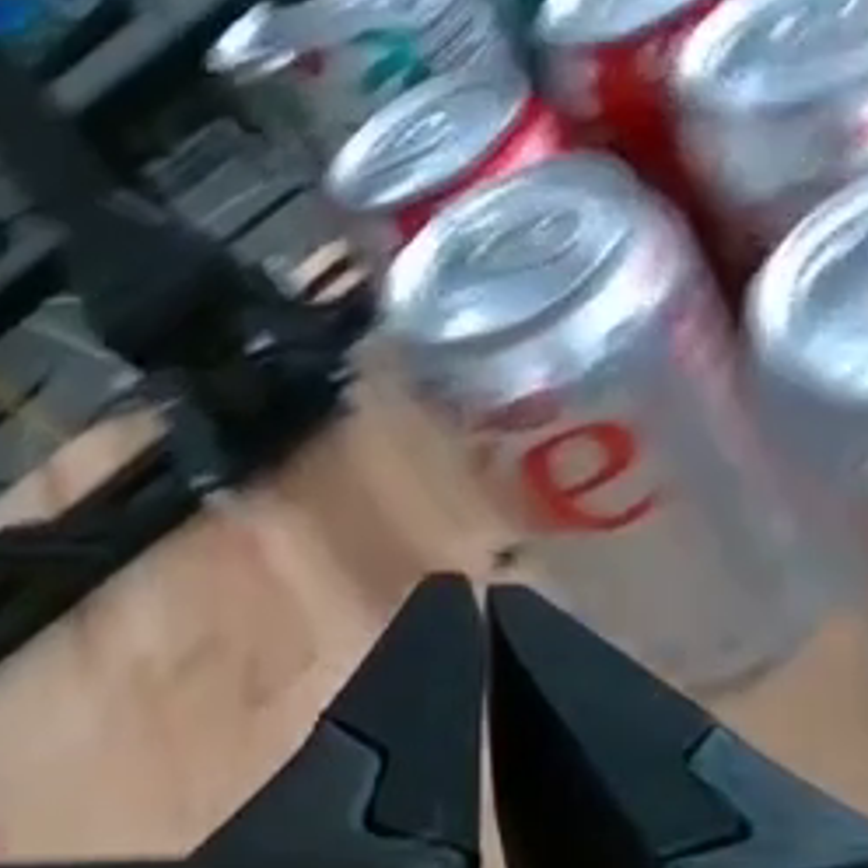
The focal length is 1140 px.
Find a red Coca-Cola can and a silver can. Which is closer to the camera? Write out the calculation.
Red Coca-Cola can: at (470, 127), depth ≈ 27.7 cm
Silver can: at (838, 75), depth ≈ 21.7 cm
Comparison: 21.7 < 27.7
Answer: silver can
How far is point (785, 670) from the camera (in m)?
0.268
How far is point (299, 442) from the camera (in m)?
0.726
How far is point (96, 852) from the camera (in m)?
0.566
